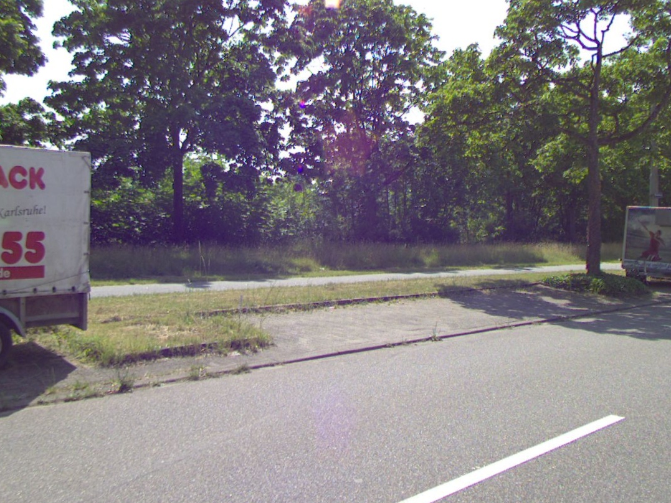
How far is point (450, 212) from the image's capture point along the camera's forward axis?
38.8 meters

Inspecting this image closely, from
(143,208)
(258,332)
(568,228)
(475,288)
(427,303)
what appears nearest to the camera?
(258,332)

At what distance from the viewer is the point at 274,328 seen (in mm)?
9388

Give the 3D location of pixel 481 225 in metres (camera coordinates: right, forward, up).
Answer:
(10.24, 44.55, 1.82)

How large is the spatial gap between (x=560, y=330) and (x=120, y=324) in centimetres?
699

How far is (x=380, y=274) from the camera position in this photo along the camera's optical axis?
60.2 ft

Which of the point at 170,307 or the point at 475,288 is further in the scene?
the point at 475,288

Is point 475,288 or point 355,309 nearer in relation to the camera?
point 355,309

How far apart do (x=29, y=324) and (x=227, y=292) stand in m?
5.68

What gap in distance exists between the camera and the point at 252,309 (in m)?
10.7

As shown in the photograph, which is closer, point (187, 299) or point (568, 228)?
point (187, 299)

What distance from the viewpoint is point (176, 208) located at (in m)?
27.4

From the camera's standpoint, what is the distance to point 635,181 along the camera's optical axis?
46.3m

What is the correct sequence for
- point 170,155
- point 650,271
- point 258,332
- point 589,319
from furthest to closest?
point 170,155, point 650,271, point 589,319, point 258,332

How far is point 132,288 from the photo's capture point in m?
12.6

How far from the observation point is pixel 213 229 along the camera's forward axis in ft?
95.6

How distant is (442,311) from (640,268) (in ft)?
32.2

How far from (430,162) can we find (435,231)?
4719mm

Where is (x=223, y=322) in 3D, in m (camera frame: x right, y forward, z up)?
(-1.64, 8.93, -0.99)

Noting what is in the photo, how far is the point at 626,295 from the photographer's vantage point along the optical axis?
1627 centimetres

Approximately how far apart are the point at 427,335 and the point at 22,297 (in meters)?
5.65

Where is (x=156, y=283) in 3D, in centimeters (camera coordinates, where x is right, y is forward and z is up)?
(-404, 1368, -69)

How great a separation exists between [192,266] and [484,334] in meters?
9.62
